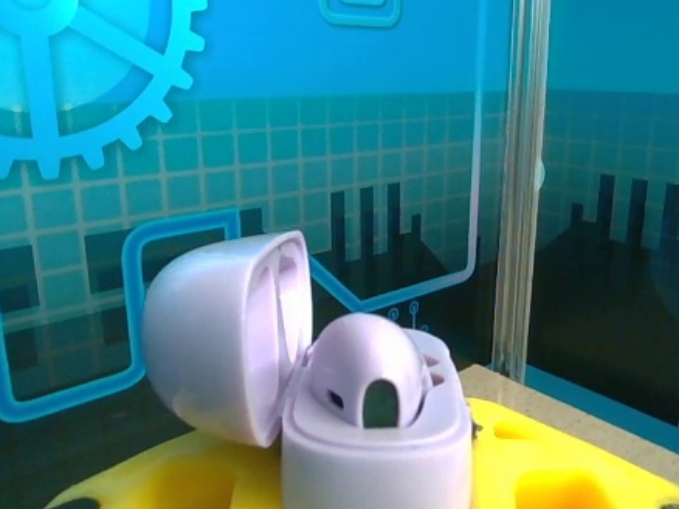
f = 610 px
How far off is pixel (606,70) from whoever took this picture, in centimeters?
About 73.3 cm from the camera.
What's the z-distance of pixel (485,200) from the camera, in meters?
Pixel (485,200) sits about 0.845 m away.
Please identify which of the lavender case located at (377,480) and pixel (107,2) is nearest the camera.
Going with the lavender case located at (377,480).
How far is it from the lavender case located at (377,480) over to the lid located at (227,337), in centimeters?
Roughly 1.9 cm in a straight line.
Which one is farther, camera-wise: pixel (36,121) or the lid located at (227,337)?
That's pixel (36,121).
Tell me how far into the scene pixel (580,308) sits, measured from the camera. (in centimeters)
Roughly 83.5 cm.
